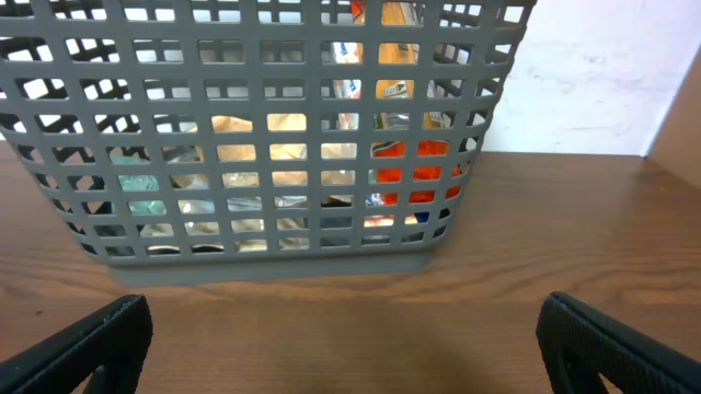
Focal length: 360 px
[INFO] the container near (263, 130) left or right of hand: left
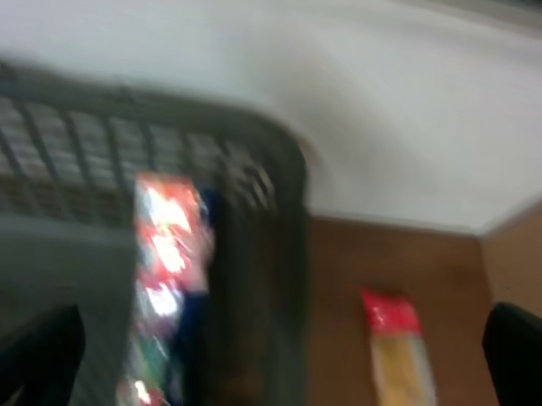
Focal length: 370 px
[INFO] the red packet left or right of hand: left
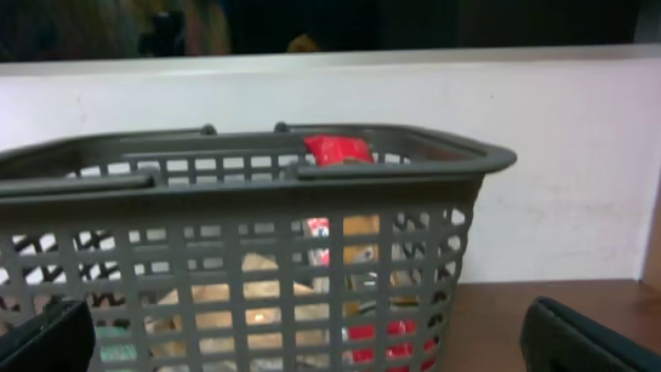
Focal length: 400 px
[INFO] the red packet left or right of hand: right
